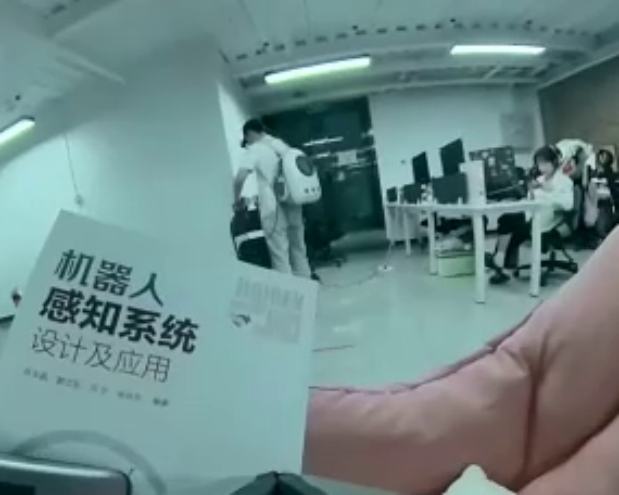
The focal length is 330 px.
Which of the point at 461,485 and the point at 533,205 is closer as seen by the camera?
the point at 461,485

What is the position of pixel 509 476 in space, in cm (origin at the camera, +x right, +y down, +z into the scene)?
(28.5, 29.7, 34.3)

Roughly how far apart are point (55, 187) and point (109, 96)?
1230mm

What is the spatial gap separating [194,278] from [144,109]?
12.246ft

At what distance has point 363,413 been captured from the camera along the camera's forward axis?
1.421ft

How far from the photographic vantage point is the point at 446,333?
6.324 ft

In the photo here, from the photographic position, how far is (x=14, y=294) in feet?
11.14

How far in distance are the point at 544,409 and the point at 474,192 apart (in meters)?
2.19

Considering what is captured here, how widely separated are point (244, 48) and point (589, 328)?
162.44 inches

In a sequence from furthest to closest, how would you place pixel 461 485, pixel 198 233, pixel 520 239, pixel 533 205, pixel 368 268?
pixel 368 268 > pixel 198 233 > pixel 520 239 > pixel 533 205 > pixel 461 485

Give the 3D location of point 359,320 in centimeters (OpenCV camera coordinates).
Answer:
(37.3, 52.6, 236.0)

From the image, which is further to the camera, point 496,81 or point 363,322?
point 496,81

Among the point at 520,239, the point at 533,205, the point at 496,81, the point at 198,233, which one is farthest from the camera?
the point at 496,81

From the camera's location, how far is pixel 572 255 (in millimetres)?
2652

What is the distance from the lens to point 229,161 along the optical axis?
10.600 feet

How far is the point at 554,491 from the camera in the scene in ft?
0.92

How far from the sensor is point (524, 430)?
359mm

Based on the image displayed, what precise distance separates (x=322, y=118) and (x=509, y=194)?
3325 millimetres

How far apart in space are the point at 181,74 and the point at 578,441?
386.1 cm

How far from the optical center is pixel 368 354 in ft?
6.00

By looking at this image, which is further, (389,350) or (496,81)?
(496,81)

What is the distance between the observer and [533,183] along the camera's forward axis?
2.45 metres

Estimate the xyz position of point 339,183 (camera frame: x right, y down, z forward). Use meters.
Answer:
(0.458, -0.970, 5.032)
